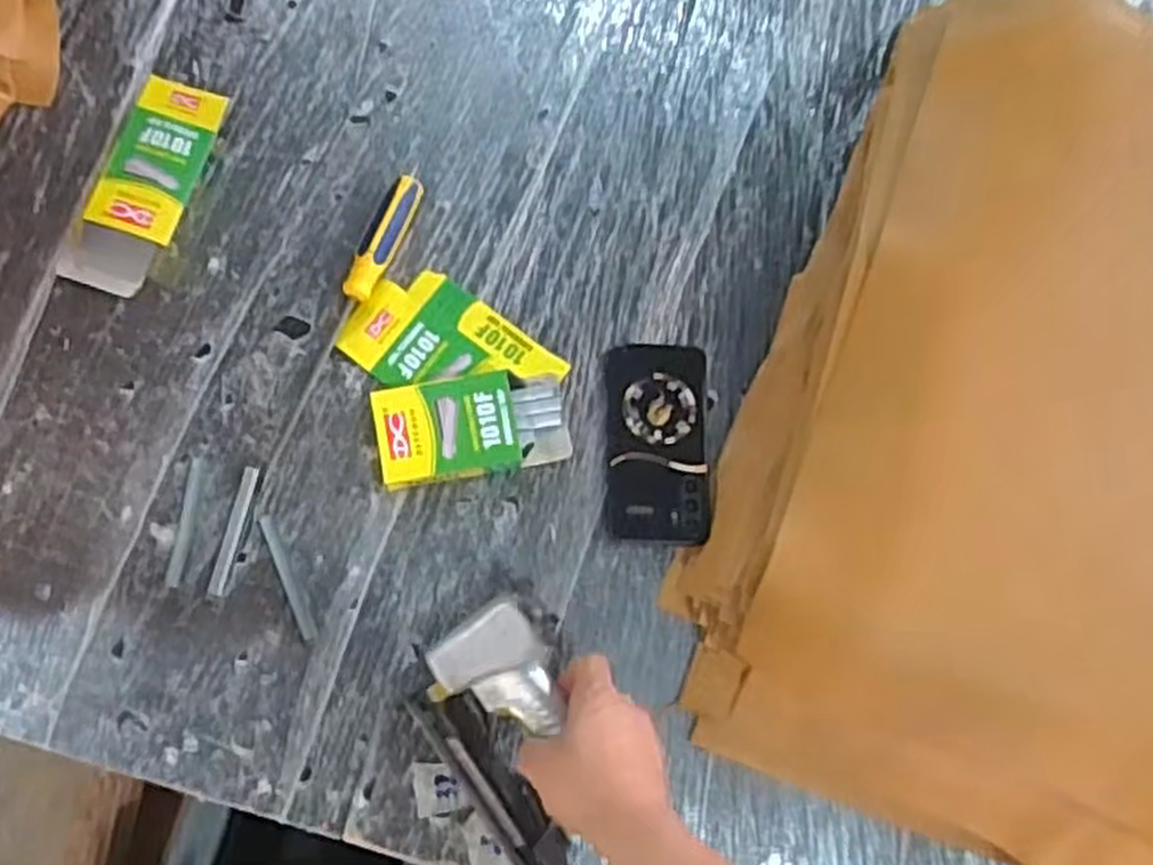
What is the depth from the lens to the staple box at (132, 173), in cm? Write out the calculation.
Opposite edges: (195, 88), (93, 289)
True size across the line of sight ~ 18.6 cm
Apparent size = sqrt((195 - 93)**2 + (289 - 88)**2) = 225 px
Focal length ~ 910 px
Depth = focal length * true size / apparent size = 910 * 18.6 / 225 = 75.2 cm
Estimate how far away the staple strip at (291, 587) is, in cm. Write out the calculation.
Opposite edges: (264, 514), (314, 642)
True size across the line of sight ~ 10.8 cm
Apparent size = sqrt((314 - 264)**2 + (642 - 514)**2) = 137 px
Depth = focal length * true size / apparent size = 910 * 10.8 / 137 = 71.7 cm
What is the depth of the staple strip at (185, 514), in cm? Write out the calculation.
Opposite edges: (200, 456), (171, 589)
True size across the line of sight ~ 10.5 cm
Apparent size = sqrt((200 - 171)**2 + (589 - 456)**2) = 136 px
Depth = focal length * true size / apparent size = 910 * 10.5 / 136 = 70.3 cm
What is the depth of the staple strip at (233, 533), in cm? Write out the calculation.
Opposite edges: (255, 466), (213, 599)
True size across the line of sight ~ 11.0 cm
Apparent size = sqrt((255 - 213)**2 + (599 - 466)**2) = 139 px
Depth = focal length * true size / apparent size = 910 * 11.0 / 139 = 72.0 cm
